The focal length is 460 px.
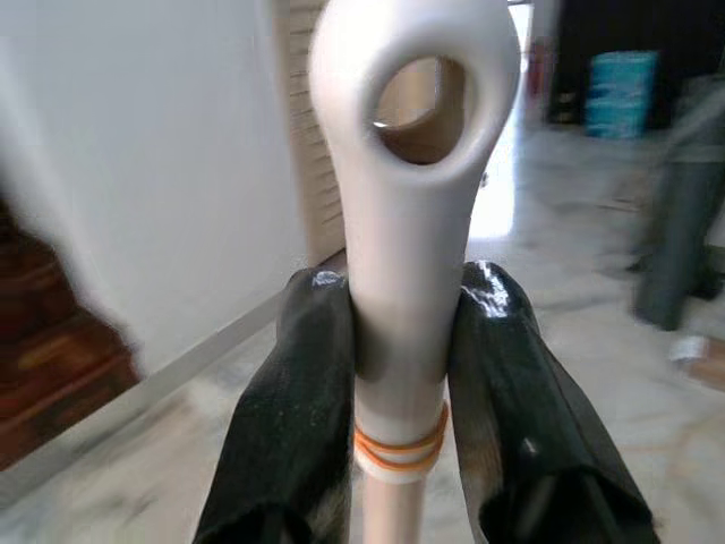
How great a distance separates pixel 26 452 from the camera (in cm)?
83.8

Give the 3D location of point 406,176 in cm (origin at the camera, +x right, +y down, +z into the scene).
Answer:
(0.5, -1.3, 6.3)

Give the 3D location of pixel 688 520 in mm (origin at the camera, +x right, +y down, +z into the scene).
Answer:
(554, 429, 790)

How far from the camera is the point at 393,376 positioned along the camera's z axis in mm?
89

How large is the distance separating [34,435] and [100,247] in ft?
1.19

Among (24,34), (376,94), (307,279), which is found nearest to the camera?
(376,94)

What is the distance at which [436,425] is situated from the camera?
0.10m

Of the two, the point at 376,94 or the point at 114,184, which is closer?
the point at 376,94

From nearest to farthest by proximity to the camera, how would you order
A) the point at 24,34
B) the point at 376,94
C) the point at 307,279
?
1. the point at 376,94
2. the point at 307,279
3. the point at 24,34

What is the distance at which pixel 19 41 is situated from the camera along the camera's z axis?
76.3 cm

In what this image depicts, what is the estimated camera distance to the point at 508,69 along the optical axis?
0.204 feet

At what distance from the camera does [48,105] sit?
79.3 cm

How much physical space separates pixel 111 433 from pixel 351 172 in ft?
3.61

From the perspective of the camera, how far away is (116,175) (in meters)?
0.87

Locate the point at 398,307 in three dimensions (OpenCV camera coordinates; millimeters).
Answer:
(5, 6, 78)

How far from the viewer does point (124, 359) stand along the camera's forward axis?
3.100 ft

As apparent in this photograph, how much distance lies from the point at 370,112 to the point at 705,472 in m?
1.08

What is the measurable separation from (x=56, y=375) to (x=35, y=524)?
257 millimetres

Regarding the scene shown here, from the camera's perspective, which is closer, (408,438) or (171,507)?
(408,438)

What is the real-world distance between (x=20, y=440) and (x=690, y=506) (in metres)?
1.20

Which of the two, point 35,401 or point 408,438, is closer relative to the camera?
point 408,438

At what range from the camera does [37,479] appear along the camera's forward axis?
2.834 ft

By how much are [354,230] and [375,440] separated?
5.3 centimetres
